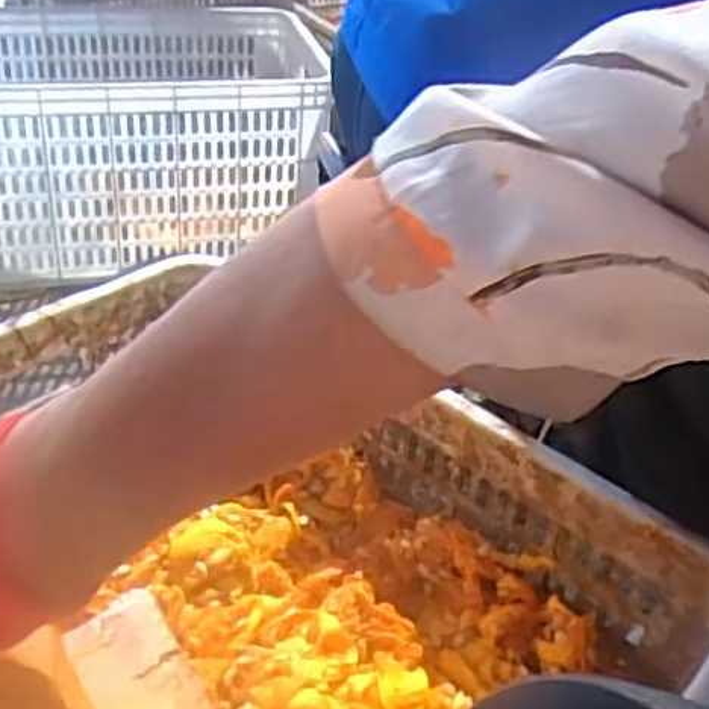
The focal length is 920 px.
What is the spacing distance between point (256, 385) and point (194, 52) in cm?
122.3

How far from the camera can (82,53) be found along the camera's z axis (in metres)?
1.31

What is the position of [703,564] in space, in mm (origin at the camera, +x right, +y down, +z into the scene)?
(209, 125, 556)

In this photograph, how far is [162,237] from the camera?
4.028ft

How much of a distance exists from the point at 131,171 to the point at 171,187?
5.9 cm

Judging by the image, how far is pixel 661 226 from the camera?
8.78 inches

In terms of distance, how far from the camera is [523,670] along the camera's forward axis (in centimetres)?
61.9

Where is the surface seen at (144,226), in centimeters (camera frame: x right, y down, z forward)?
(-27.7, -17.0, 120.6)

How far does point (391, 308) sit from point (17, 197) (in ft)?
3.22

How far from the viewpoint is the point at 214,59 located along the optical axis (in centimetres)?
139.6

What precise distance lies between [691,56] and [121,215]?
105.4 cm

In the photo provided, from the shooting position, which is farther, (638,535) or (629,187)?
(638,535)

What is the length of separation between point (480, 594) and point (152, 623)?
0.879ft

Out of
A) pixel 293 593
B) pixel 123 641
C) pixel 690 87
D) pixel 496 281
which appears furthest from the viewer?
pixel 293 593

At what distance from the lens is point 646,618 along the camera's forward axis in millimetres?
603

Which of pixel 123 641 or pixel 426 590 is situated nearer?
pixel 123 641

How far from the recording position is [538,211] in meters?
0.23

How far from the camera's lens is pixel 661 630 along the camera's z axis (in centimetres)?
59.9

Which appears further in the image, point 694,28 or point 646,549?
point 646,549

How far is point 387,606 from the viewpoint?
63.5 centimetres

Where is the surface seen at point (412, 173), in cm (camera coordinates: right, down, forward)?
(1.6, -5.0, 25.1)

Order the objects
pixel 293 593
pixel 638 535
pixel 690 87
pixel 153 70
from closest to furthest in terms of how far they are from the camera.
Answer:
pixel 690 87, pixel 638 535, pixel 293 593, pixel 153 70

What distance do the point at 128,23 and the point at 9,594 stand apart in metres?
1.20
